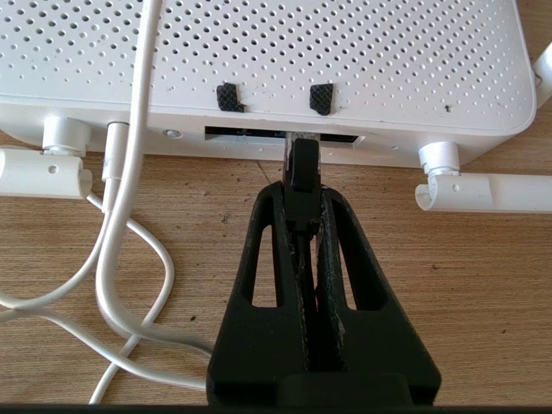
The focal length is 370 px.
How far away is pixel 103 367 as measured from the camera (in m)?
0.130

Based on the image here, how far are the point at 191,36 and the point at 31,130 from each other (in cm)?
7.0

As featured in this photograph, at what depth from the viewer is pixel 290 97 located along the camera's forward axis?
0.435ft

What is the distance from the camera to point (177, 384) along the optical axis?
12.9cm

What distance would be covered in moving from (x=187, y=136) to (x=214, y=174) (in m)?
0.021

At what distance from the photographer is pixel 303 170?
0.123 meters

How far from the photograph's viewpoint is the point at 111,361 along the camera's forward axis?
0.131 metres

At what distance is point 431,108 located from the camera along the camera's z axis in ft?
0.458

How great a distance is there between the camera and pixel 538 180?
154mm

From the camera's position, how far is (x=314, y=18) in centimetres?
14.2

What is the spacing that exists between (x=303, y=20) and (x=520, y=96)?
90mm

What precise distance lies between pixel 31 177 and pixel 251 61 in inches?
3.33

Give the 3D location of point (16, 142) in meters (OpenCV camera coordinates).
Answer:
(-0.106, -0.026, 0.148)

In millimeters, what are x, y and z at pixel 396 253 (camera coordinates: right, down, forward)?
(52, 20, 161)

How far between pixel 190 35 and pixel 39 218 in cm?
9.0

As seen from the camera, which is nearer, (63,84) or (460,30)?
(63,84)

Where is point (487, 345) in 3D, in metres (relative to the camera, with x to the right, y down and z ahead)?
(0.088, 0.058, 0.154)

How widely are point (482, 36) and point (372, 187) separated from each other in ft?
0.243

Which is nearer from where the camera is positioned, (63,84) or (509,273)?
(63,84)

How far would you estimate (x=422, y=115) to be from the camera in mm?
138
